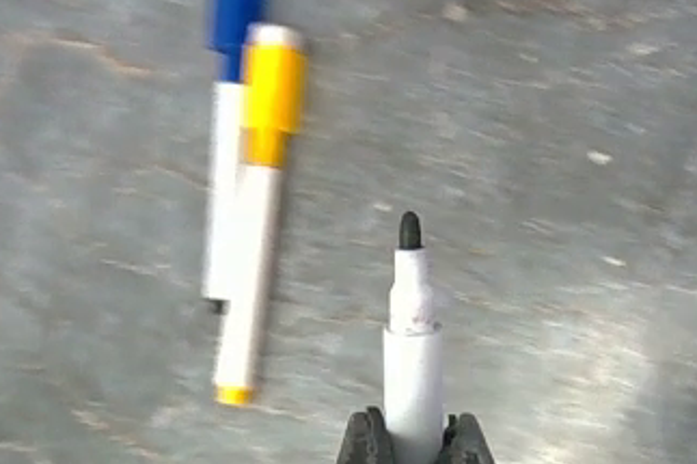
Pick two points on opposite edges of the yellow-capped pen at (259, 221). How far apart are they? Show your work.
Actual size ≈ 11.2 cm
Endpoints: (242, 403), (278, 27)
Apparent size = √((278 − 242)² + (403 − 27)²) = 378 px
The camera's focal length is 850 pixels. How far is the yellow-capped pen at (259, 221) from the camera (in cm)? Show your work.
Depth = focal length × actual size ÷ apparent size = 850 × 11.2 ÷ 378 = 25.2 cm
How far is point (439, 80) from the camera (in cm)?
23.0
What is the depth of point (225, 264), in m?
0.26
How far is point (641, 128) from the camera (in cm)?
20.2
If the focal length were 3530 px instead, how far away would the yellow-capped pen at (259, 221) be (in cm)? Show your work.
Depth = focal length × actual size ÷ apparent size = 3530 × 11.2 ÷ 378 = 104.6 cm
